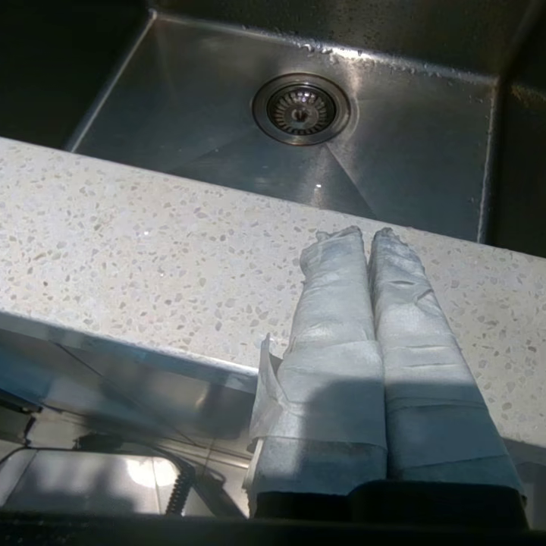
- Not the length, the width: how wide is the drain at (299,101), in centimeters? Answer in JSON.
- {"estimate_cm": 11.9}
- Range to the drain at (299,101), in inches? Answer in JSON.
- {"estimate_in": 24.1}
